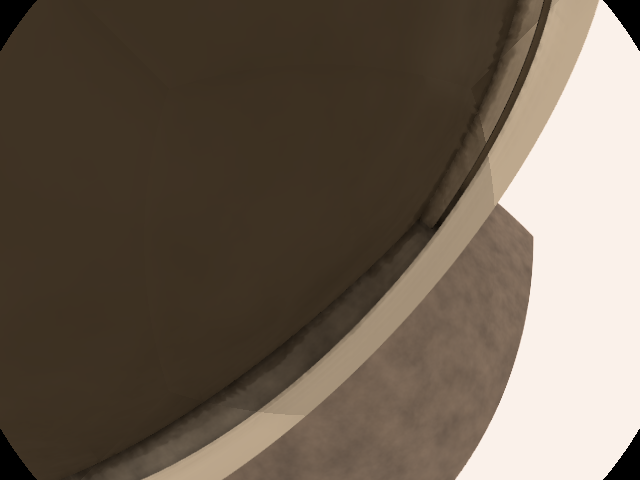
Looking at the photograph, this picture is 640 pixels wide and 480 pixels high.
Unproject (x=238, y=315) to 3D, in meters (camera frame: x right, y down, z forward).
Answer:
(-0.190, 0.176, 0.478)

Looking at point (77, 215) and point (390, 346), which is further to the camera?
point (390, 346)

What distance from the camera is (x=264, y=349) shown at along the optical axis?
2.966ft

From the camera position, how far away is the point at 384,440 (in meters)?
0.813

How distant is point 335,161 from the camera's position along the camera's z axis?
1.182 ft

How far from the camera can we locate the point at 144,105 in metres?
0.111

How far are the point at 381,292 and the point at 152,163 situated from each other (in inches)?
55.44

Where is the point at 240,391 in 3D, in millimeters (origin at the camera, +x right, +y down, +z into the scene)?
(-406, 774, 911)

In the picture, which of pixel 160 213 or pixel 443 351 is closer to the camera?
pixel 160 213

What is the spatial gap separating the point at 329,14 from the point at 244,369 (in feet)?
3.978

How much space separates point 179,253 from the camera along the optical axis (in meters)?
0.239

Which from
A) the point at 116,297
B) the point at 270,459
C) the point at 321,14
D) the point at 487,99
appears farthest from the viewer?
the point at 487,99

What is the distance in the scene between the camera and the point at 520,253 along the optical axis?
184.8 cm

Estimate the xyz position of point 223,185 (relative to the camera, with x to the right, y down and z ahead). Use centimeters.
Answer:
(-10.8, -6.1, 23.0)

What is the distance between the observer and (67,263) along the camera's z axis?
0.378 ft

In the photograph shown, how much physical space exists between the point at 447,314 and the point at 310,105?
1569 mm

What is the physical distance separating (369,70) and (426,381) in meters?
1.448

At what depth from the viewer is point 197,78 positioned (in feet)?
0.422

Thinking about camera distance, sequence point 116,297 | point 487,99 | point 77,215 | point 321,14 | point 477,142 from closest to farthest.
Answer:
point 77,215, point 321,14, point 116,297, point 487,99, point 477,142

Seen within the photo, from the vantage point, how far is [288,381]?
38.85 inches

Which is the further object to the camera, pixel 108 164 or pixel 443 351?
pixel 443 351

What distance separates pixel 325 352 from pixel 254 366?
15.34 inches
